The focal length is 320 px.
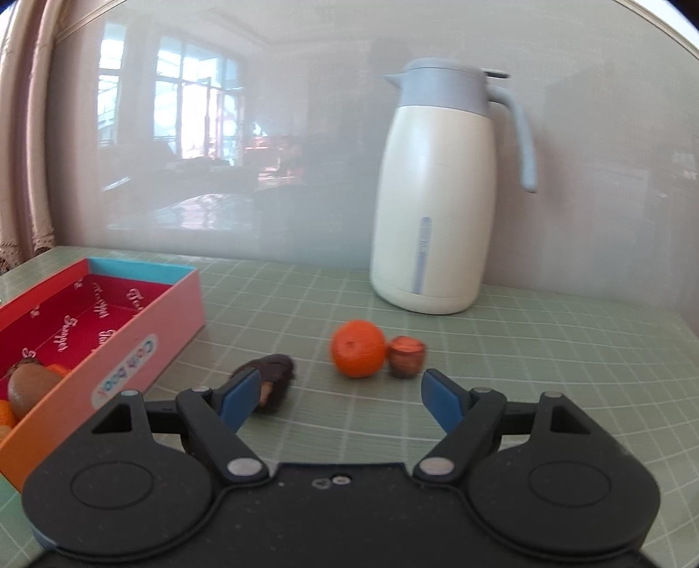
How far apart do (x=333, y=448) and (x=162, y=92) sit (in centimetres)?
55.4

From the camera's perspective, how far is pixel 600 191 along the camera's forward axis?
0.338 meters

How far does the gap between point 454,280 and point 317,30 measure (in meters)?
0.369

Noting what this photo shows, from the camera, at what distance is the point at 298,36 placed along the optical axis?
335 mm

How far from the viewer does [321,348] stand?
10.51 inches

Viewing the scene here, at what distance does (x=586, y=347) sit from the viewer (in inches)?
10.61

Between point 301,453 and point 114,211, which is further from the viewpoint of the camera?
point 114,211

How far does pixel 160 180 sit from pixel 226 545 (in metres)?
0.557

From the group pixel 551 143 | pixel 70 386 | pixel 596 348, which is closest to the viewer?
pixel 70 386

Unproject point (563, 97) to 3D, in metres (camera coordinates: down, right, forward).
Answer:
(-0.268, 0.297, 0.300)

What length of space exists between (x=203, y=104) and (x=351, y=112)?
0.227 m

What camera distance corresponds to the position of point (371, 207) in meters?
0.421

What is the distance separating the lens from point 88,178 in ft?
1.561

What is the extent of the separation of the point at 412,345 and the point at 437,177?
0.152 meters

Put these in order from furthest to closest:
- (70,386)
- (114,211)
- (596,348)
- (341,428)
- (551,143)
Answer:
1. (114,211)
2. (551,143)
3. (596,348)
4. (341,428)
5. (70,386)

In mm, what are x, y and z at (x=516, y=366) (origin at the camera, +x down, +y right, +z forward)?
(59, 148, 246)

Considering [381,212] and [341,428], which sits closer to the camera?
[341,428]

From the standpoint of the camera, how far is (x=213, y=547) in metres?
0.036

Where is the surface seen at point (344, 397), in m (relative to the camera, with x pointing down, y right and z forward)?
(0.068, 0.001, 0.215)

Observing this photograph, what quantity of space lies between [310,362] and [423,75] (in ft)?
0.907

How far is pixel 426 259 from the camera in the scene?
0.297 meters

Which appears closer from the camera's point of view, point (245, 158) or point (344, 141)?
point (344, 141)

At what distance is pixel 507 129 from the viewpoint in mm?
340
